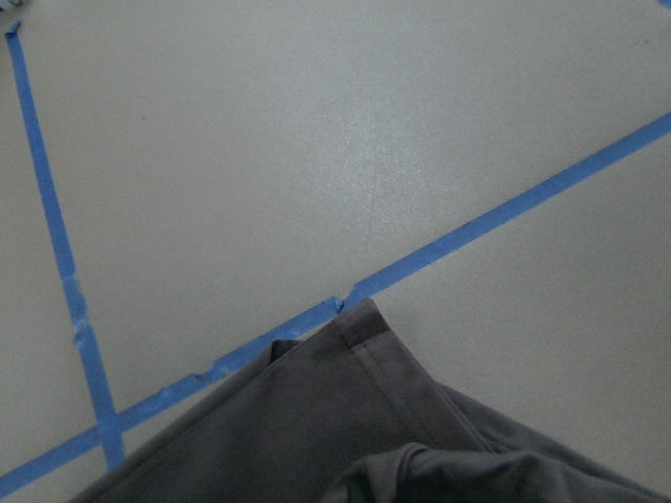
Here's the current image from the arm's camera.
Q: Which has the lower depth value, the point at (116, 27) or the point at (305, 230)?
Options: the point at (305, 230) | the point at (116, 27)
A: the point at (305, 230)
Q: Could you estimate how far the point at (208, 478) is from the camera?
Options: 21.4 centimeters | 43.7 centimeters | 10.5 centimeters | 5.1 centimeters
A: 21.4 centimeters
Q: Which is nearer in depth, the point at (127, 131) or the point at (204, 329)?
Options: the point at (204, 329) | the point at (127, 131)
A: the point at (204, 329)
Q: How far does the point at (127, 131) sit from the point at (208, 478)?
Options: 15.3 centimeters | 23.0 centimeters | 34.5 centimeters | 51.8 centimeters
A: 23.0 centimeters
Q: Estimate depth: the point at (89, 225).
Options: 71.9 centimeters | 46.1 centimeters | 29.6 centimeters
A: 29.6 centimeters
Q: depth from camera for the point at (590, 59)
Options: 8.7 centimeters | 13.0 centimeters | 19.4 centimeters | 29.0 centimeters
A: 29.0 centimeters
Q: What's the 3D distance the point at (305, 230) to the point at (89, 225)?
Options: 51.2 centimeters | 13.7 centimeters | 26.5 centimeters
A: 13.7 centimeters
